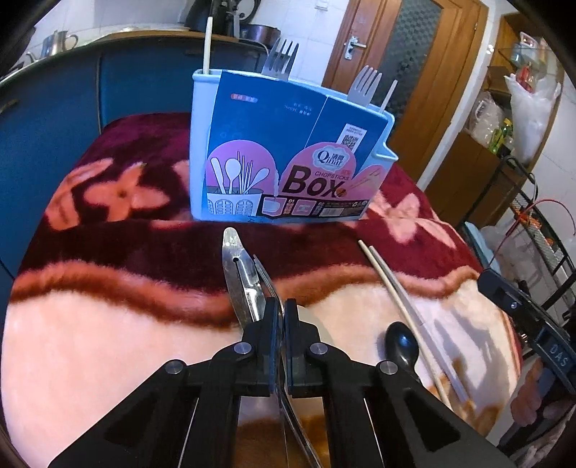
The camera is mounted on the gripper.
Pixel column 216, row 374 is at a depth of 6.2 cm.
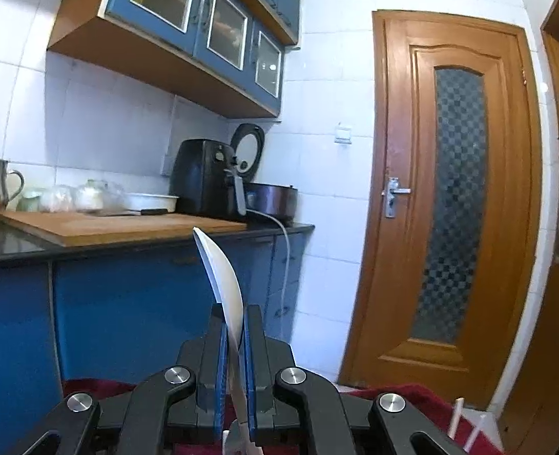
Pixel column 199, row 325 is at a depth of 79.2 cm.
